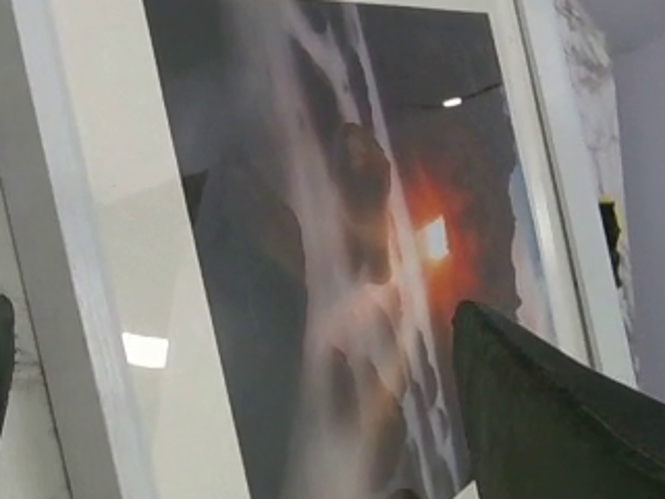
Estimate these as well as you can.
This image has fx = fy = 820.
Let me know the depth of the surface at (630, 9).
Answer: 873mm
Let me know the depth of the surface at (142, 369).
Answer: 275mm
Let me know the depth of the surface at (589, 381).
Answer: 107mm
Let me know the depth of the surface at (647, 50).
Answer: 944mm
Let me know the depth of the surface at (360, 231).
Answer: 391mm
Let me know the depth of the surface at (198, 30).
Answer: 315mm
